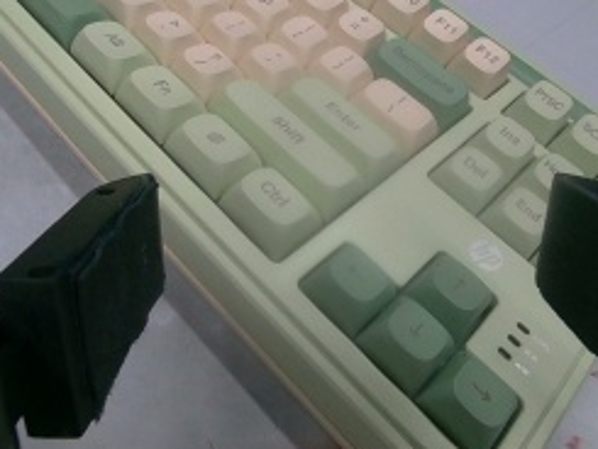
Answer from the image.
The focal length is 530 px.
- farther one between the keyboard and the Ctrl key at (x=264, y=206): keyboard
